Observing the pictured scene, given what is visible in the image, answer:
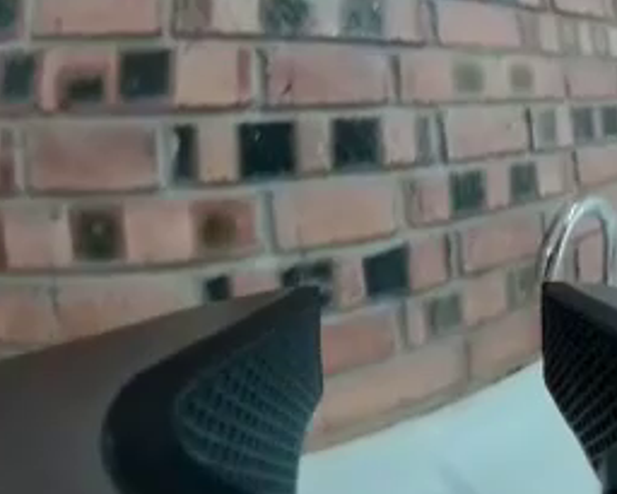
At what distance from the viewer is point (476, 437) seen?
38.5cm

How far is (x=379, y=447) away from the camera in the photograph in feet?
1.244

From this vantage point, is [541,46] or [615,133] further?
[615,133]

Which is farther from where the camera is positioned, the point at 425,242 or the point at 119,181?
the point at 425,242

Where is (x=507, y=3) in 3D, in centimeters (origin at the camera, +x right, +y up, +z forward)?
(21.7, 27.1, 30.5)

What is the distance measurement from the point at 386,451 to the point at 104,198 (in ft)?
1.133

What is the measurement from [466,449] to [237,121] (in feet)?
1.318

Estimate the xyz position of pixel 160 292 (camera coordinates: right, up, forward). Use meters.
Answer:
(-0.123, -0.041, 0.325)

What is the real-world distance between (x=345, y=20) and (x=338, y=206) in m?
0.172

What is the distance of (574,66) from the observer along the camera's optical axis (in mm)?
340

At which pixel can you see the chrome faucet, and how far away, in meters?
[613, 234], 0.311 meters

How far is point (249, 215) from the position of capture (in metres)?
0.321

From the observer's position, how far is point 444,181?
344 mm

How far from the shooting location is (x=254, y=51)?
28.7 cm

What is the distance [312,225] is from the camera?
331mm

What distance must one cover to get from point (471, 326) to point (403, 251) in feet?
0.411

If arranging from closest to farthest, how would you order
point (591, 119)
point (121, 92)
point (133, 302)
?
point (121, 92)
point (133, 302)
point (591, 119)

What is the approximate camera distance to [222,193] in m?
0.313
